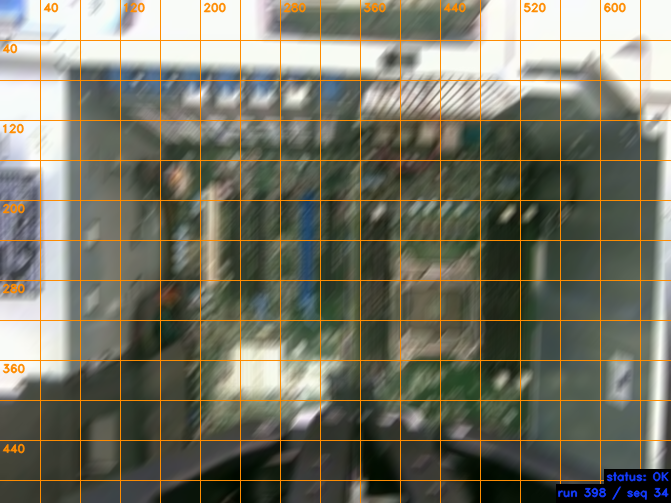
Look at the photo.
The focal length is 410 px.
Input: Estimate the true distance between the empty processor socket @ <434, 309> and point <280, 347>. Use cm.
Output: 14.1 centimeters
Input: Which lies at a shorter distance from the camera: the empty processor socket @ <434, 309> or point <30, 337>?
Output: Point <30, 337>
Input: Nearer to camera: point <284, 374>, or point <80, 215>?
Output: Point <80, 215>
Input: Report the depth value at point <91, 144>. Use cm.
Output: 23.8 centimeters
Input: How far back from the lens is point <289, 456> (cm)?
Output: 9.6 centimeters
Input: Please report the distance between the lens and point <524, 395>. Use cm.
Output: 38.2 centimeters
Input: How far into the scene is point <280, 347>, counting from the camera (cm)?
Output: 36.2 centimeters
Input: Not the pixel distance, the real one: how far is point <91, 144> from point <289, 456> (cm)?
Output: 22.4 centimeters
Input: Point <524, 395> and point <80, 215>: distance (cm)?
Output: 38.6 centimeters
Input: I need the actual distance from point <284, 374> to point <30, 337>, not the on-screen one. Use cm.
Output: 20.2 centimeters
